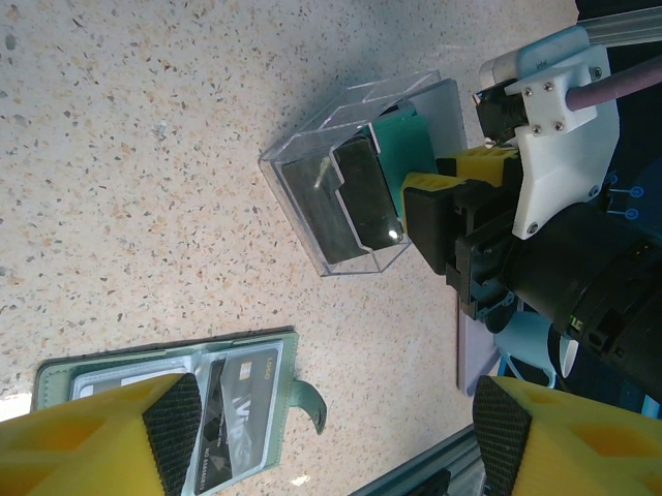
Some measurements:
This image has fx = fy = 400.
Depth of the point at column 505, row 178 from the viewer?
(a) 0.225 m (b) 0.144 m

(a)

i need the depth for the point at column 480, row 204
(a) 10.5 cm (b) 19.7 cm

(b)

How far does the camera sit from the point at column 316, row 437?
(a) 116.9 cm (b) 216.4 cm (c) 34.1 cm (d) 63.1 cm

(c)

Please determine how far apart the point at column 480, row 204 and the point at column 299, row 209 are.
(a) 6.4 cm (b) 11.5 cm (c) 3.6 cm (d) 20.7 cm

(b)

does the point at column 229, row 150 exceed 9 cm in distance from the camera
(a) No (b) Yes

(b)

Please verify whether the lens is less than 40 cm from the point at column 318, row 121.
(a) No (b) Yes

(b)

